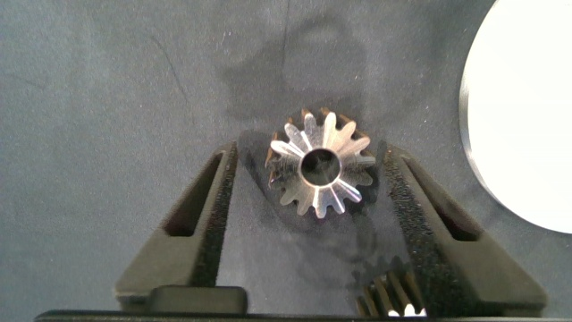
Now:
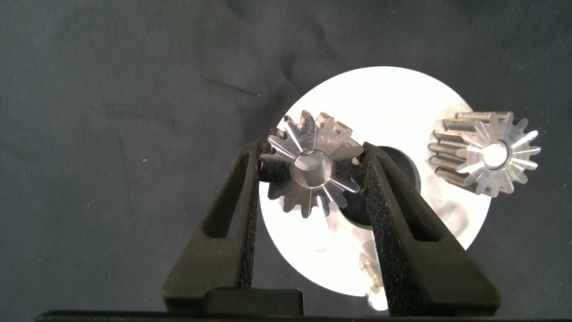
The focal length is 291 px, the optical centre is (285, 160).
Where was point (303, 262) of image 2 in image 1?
[495, 173]
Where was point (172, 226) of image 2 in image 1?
[333, 95]
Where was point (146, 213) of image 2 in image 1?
[302, 68]
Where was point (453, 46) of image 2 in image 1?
out of view
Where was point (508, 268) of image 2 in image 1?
out of view
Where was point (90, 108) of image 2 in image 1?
out of view
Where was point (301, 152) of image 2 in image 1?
moved
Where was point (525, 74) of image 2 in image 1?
out of view
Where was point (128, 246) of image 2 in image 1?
[265, 112]
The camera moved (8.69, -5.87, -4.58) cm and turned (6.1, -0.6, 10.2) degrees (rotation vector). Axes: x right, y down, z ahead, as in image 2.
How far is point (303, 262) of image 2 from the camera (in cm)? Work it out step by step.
Match in image 1: (495, 173)
Lens distortion: small
Without the rotation = (495, 173) rotated by (-6.1, 0.6, -10.2) degrees = (502, 166)
Parallax in x = 502 − 303 = 199 px
Pixels from centre = 502 − 285 = 217 px
Depth = (focal length × move right − pixels from centre × move ahead) ÷ parallax = (291 × 8.69 − 217 × (-4.58)) ÷ 199 = (2528.79 − (-993.86)) ÷ 199 = 3522.65 ÷ 199 = 17.7 cm
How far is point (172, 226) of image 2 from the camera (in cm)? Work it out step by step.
Match in image 1: (333, 95)
Lens distortion: small
Without the rotation = (333, 95) rotated by (-6.1, 0.6, -10.2) degrees = (326, 119)
Parallax in x = 326 − 172 = 154 px
Pixels from centre = 326 − 285 = 41 px
Depth = (focal length × move right − pixels from centre × move ahead) ÷ parallax = (291 × 8.69 − 41 × (-4.58)) ÷ 154 = (2528.79 − (-187.78)) ÷ 154 = 2716.57 ÷ 154 = 17.6 cm
